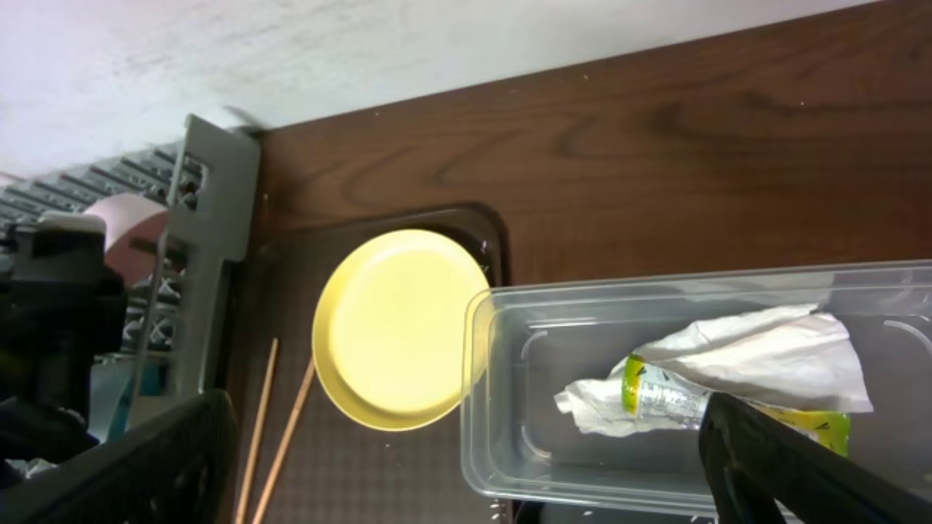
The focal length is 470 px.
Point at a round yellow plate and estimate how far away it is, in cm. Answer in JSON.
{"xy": [405, 283], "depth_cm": 46.5}
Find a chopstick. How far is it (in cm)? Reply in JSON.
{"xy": [270, 370], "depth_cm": 48.9}
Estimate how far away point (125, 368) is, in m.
0.429
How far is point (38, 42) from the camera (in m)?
0.469
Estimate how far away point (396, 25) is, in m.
0.437
